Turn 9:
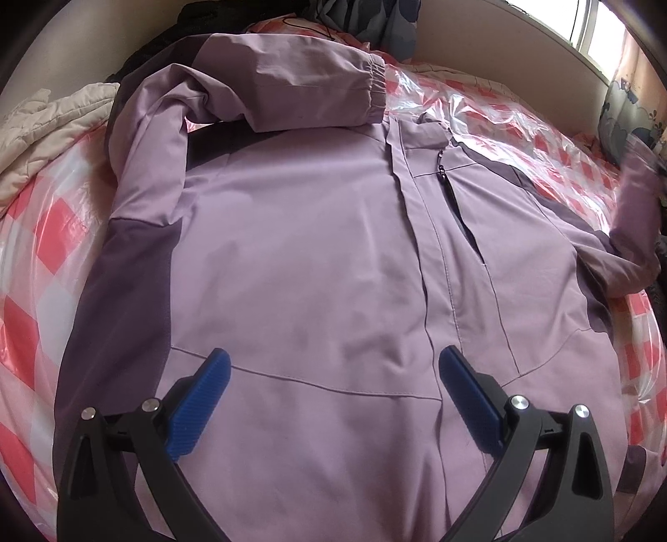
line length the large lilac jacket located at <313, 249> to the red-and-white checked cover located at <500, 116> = 627 millimeters.
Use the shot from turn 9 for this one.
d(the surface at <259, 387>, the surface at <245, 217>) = 138 millimeters.
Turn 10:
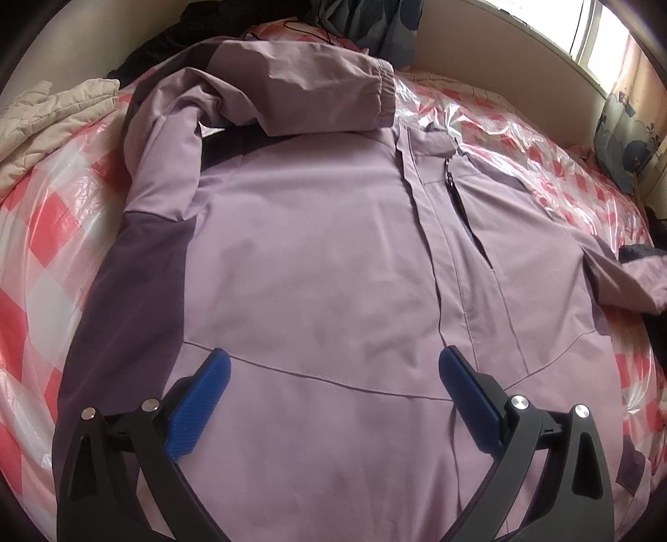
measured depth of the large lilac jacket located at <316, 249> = 198 millimeters.
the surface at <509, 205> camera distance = 301 millimeters.
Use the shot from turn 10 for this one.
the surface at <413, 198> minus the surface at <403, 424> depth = 125 millimeters.
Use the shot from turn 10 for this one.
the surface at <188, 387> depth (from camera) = 76 millimeters.
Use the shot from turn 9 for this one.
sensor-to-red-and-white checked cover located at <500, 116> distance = 443 millimeters.
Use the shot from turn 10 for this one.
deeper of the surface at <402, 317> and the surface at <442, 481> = The surface at <402, 317>.
